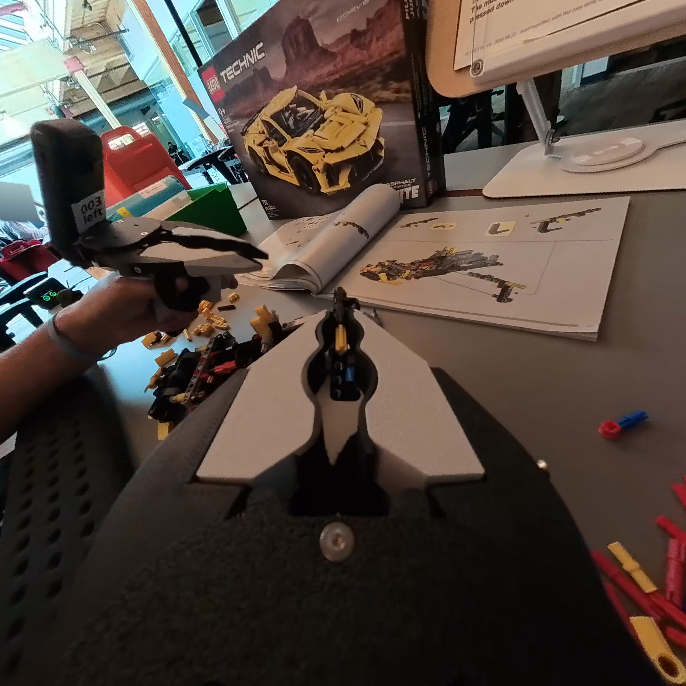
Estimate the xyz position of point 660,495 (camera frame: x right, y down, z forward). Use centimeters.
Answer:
(14.3, 6.8, 12.9)

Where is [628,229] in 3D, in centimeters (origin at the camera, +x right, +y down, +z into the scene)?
(24.7, -9.8, 24.9)

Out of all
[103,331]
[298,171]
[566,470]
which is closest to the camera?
[566,470]

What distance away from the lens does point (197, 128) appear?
4.775m

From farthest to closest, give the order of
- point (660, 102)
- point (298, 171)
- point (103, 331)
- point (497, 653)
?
point (660, 102) → point (298, 171) → point (103, 331) → point (497, 653)

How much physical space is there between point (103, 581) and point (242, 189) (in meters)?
1.209

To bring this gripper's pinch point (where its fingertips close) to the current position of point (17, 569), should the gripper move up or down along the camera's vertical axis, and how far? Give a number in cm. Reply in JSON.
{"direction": "down", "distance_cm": 17.2}

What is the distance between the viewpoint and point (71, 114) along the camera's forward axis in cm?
438.1

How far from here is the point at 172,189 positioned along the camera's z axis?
3.820 ft

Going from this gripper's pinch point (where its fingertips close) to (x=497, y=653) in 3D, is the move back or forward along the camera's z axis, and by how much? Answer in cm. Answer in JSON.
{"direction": "back", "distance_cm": 11.4}

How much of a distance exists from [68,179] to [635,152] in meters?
0.545

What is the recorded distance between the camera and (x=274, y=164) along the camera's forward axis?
52.8 cm

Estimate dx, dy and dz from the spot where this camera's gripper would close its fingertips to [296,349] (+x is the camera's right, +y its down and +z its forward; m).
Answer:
(-0.016, 0.018, -0.048)

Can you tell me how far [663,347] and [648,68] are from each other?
373.4 cm

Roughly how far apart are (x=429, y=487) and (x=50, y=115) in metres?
6.905

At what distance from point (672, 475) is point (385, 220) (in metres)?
0.364

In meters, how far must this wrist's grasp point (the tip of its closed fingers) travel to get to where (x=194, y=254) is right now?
0.183

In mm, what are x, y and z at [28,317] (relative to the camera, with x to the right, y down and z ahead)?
(-1438, -115, 1317)

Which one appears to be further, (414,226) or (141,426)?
(414,226)

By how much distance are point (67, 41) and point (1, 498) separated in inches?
279.43

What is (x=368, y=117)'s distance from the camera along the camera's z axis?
0.378m

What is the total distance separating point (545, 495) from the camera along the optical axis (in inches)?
2.37

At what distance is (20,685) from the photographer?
14.6 cm

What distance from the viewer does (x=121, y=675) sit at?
0.037m

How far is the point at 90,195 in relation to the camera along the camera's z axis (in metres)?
0.254

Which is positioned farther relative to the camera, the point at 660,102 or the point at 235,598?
the point at 660,102

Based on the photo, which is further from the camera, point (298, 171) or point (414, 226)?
point (298, 171)
